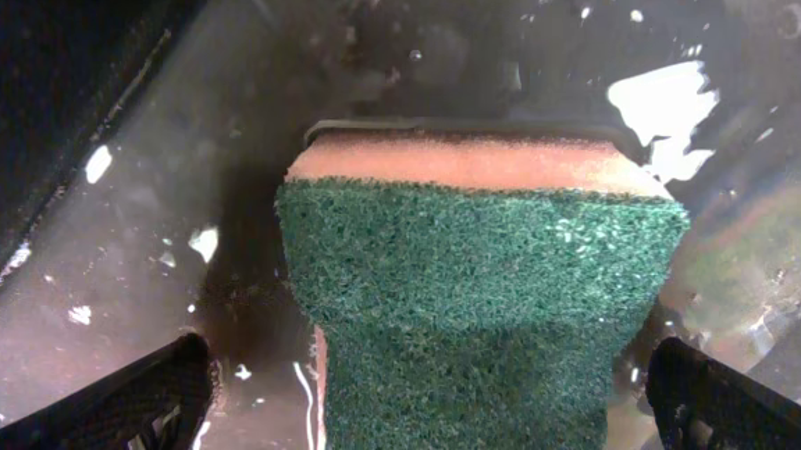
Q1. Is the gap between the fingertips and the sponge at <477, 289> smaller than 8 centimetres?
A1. yes

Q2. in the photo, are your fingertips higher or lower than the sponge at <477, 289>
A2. lower

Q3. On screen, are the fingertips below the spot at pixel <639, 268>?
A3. yes

